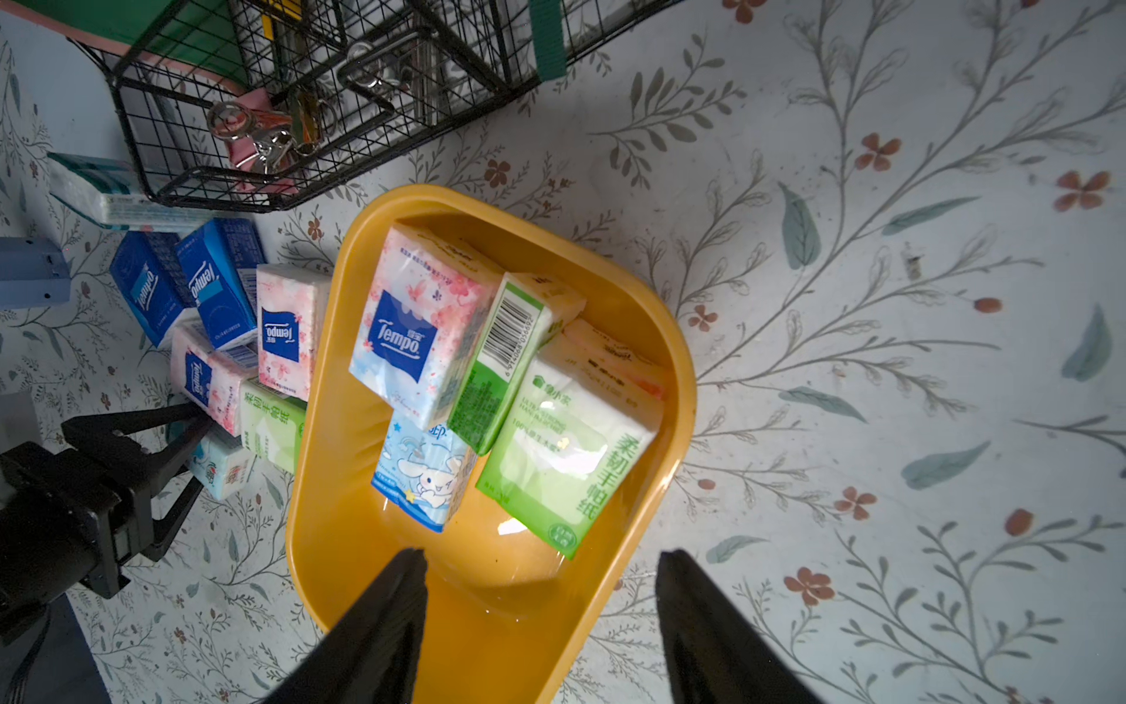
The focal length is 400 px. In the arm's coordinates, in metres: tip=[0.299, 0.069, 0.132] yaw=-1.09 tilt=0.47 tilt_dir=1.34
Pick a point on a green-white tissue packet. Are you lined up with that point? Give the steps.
Green-white tissue packet: at (580, 426)
Spot straight below the gripper: (605, 459)
Error right in the picture ≈ -0.010 m
Error up in the picture ≈ 0.011 m
Picture right, in the arm's axes = (cos(yaw), sin(yaw)) = (cos(-1.09), sin(-1.09)) = (0.462, -0.887)
Picture up, in the arm's axes = (-sin(yaw), cos(yaw)) = (0.887, 0.462)
Move = error right × picture right + error up × picture up = -0.010 × (0.462, -0.887) + 0.011 × (0.887, 0.462) = (0.005, 0.014) m
New position = tip + move = (0.299, 0.069) + (0.005, 0.014) = (0.304, 0.083) m
Distance to move = √(0.005² + 0.014²) = 0.015 m
Lined up (within 0.02 m)? 0.015 < 0.02, so yes
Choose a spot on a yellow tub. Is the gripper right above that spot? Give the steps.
Yellow tub: at (514, 607)
Spot straight below the gripper: (605, 459)
Error right in the picture ≈ -0.071 m
Error up in the picture ≈ -0.136 m
Picture right, in the arm's axes = (cos(yaw), sin(yaw)) = (cos(-1.09), sin(-1.09)) = (0.462, -0.887)
Picture up, in the arm's axes = (-sin(yaw), cos(yaw)) = (0.887, 0.462)
Move = error right × picture right + error up × picture up = -0.071 × (0.462, -0.887) + (-0.136) × (0.887, 0.462) = (-0.153, 0.000) m
New position = tip + move = (0.299, 0.069) + (-0.153, 0.000) = (0.146, 0.069) m
Distance to move = √((-0.153)² + 0.000²) = 0.153 m
Lined up (within 0.02 m)? 0.153 ≥ 0.02, so no
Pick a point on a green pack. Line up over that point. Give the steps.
Green pack: at (537, 304)
Spot straight below the gripper: (605, 459)
Error right in the picture ≈ -0.032 m
Error up in the picture ≈ 0.054 m
Picture right, in the arm's axes = (cos(yaw), sin(yaw)) = (cos(-1.09), sin(-1.09)) = (0.462, -0.887)
Picture up, in the arm's axes = (-sin(yaw), cos(yaw)) = (0.887, 0.462)
Move = error right × picture right + error up × picture up = -0.032 × (0.462, -0.887) + 0.054 × (0.887, 0.462) = (0.033, 0.053) m
New position = tip + move = (0.299, 0.069) + (0.033, 0.053) = (0.332, 0.122) m
Distance to move = √(0.033² + 0.053²) = 0.062 m
Lined up before the move (within 0.02 m)? 0.062 ≥ 0.02, so no
